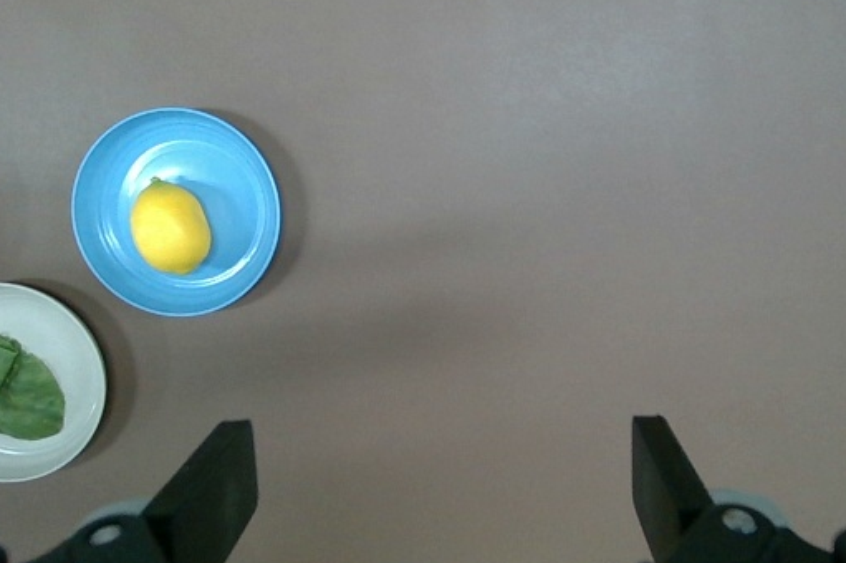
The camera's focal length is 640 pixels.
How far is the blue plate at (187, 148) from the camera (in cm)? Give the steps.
Physical span: about 19.7 cm
Edges: (176, 108), (176, 315)
Span in the image = 315 - 108 = 207 px
Depth = focal length * physical span / span in the image = 640 * 19.7 / 207 = 60.9 cm
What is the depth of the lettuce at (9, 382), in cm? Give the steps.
Physical span: about 9.8 cm
Edges: (9, 338), (9, 434)
Span in the image = 434 - 338 = 96 px
Depth = focal length * physical span / span in the image = 640 * 9.8 / 96 = 65.3 cm
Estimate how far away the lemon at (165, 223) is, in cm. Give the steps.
Physical span: about 8.1 cm
Edges: (137, 195), (202, 260)
Span in the image = sqrt((202 - 137)^2 + (260 - 195)^2) = 92 px
Depth = focal length * physical span / span in the image = 640 * 8.1 / 92 = 56.3 cm
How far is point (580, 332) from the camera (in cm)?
63.0
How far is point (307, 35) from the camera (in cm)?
61.0
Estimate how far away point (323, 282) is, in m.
0.63
